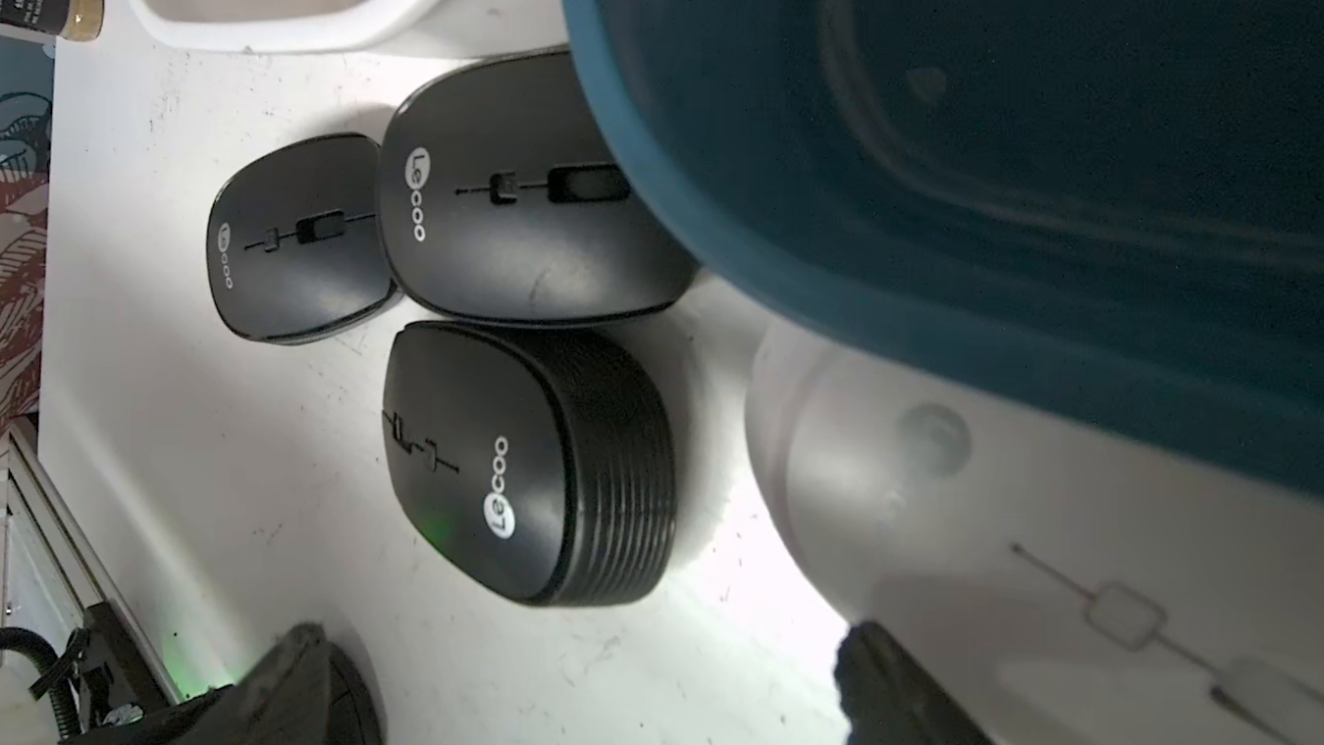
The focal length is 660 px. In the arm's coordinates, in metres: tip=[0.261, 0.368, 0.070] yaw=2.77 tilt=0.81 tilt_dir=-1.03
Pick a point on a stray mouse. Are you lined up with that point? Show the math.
Stray mouse: at (528, 446)
Going straight down, the gripper lands at: (762, 539)
Gap right in the picture ≈ -0.037 m
Gap up in the picture ≈ 0.018 m
Picture right, in the arm's axes = (cos(yaw), sin(yaw)) = (cos(2.77), sin(2.77)) = (-0.932, 0.363)
Picture up, in the arm's axes = (-sin(yaw), cos(yaw)) = (-0.363, -0.932)
Move = gap right × picture right + gap up × picture up = -0.037 × (-0.932, 0.363) + 0.018 × (-0.363, -0.932) = (0.028, -0.030) m
Goal = tip + move = (0.261, 0.368) + (0.028, -0.030) = (0.289, 0.338) m
Length of the move = √(0.028² + (-0.030)²) = 0.041 m
Lined up (within 0.02 m)? 0.041 ≥ 0.02, so no
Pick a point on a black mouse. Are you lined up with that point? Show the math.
Black mouse: at (522, 237)
Going straight down, the gripper lands at: (762, 539)
Gap right in the picture ≈ -0.041 m
Gap up in the picture ≈ 0.059 m
Picture right, in the arm's axes = (cos(yaw), sin(yaw)) = (cos(2.77), sin(2.77)) = (-0.932, 0.363)
Picture up, in the arm's axes = (-sin(yaw), cos(yaw)) = (-0.363, -0.932)
Move = gap right × picture right + gap up × picture up = -0.041 × (-0.932, 0.363) + 0.059 × (-0.363, -0.932) = (0.017, -0.070) m
Goal = tip + move = (0.261, 0.368) + (0.017, -0.070) = (0.278, 0.298) m
Length of the move = √(0.017² + (-0.070)²) = 0.072 m
Lined up (within 0.02 m)? 0.072 ≥ 0.02, so no
